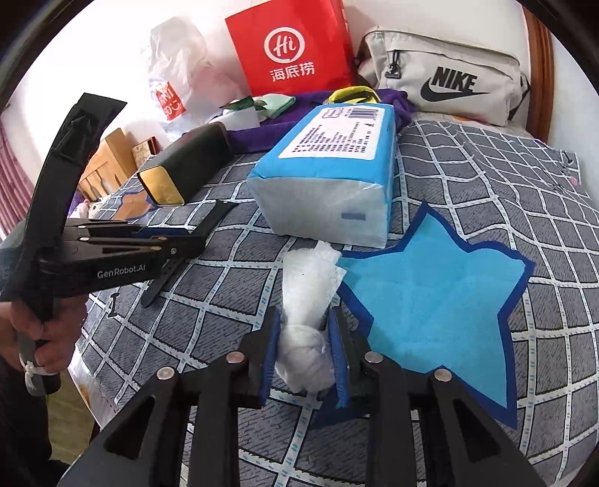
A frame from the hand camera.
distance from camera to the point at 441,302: 112mm
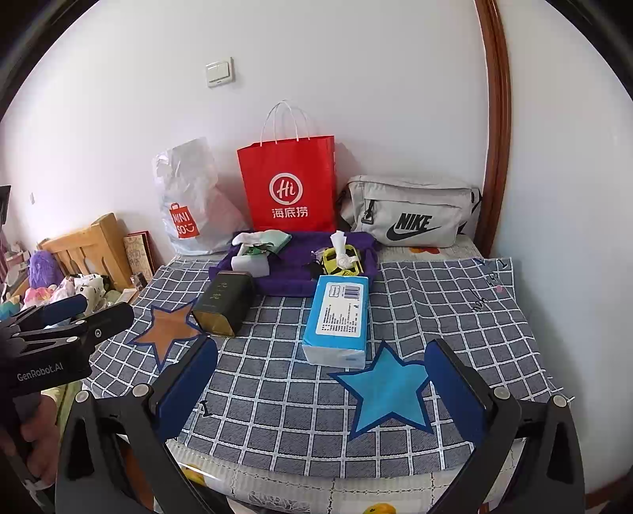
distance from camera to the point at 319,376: 339mm
